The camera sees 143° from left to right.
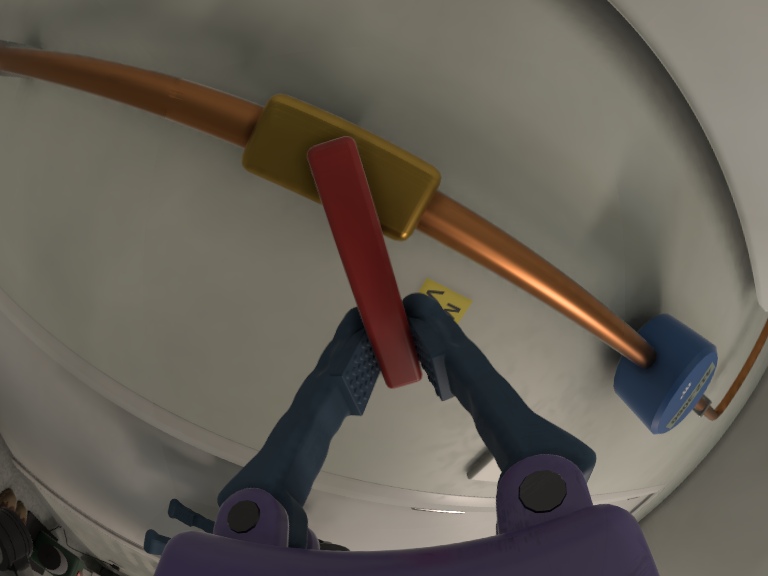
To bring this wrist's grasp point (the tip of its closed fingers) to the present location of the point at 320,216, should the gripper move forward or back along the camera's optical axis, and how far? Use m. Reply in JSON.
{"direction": "forward", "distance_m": 0.051}

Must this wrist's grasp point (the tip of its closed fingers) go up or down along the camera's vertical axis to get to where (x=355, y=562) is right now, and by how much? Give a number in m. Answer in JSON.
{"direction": "down", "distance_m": 0.023}

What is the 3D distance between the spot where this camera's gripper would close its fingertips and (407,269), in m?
0.076

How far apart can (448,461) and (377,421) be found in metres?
0.107

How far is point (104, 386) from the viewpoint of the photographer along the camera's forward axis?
222 millimetres

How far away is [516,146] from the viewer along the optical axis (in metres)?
0.177

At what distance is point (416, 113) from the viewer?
0.544 feet

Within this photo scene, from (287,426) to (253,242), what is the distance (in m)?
0.139

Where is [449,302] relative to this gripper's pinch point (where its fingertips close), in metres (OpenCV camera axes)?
(0.042, -0.007, 0.080)

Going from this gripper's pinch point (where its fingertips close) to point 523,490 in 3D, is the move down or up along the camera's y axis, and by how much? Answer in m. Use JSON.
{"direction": "down", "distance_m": 0.020}

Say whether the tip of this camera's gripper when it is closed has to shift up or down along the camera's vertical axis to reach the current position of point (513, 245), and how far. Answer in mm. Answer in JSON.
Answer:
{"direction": "up", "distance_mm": 38}

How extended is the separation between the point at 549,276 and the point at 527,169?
83mm

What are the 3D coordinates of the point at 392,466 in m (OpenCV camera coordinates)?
(0.009, 0.186, 0.283)

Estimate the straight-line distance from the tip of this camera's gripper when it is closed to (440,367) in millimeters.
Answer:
43

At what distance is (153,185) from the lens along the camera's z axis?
16.3 cm

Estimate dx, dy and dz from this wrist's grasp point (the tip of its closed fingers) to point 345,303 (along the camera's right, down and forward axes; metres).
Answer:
(-0.031, -0.007, 0.074)

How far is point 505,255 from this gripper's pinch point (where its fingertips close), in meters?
0.064

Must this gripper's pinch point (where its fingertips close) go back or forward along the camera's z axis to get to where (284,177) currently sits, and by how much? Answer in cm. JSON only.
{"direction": "back", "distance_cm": 2.4}

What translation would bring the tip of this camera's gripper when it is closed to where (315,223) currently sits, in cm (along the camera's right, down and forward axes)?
(-4.7, -5.8, 5.2)

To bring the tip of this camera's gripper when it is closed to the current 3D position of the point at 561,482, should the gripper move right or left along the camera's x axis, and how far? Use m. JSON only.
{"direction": "right", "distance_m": 0.028}
